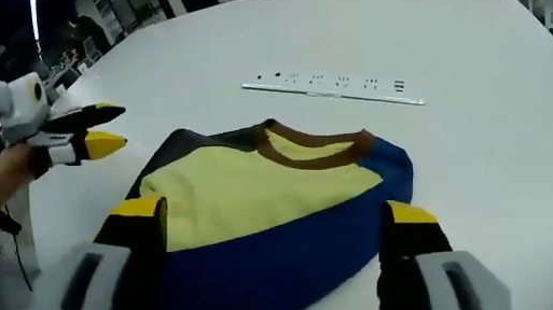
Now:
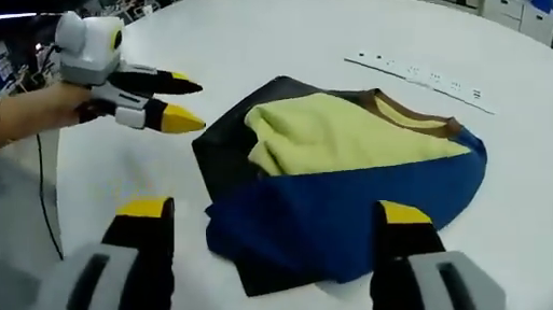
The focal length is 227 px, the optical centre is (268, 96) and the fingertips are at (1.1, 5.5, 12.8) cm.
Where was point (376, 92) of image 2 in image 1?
[269, 123]
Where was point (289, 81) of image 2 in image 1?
[182, 134]
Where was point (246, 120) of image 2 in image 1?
[141, 192]
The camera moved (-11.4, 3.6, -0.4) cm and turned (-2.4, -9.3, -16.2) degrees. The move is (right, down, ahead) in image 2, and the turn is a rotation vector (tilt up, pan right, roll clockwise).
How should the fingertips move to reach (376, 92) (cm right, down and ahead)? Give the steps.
In image 1: (269, 123)
Lens distortion: too large to triangulate
Depth ≈ 30.2 cm
Right of the camera ≈ 15.6 cm
Down from the camera ≈ -0.7 cm
Offset = (right, down, depth) - fingertips = (15.6, -0.7, 30.2) - (1.1, 5.5, 12.8) = (14.5, -6.2, 17.4) cm
Between the fingers? no
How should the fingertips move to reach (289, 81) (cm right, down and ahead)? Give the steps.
In image 1: (182, 134)
Lens distortion: small
Corrected for the turn = (182, 134) rotated by (2.4, 9.3, 16.2) degrees = (216, 104)
Disparity in x = 216 - 289 = -73 px
Pixels from centre = 216 - 268 = -52 px
Depth = (focal length × move right - pixels from centre × move ahead) / disparity = (227 × (-11.4) - (-52) × (-0.4)) / (-73) = (-2587.8 - 20.8) / (-73) = -2608.6 / (-73) = 35.7 cm
Right of the camera = (x - centre x) × depth / focal length = (289 - 268) × 35.7 / 227 = 3.3 cm
Down from the camera = (y - centre y) × depth / focal length = (81 - 96) × 35.7 / 227 = -2.4 cm
Offset = (right, down, depth) - fingertips = (3.3, -2.4, 35.7) - (1.1, 5.5, 12.8) = (2.2, -7.9, 22.9) cm
Between the fingers? no
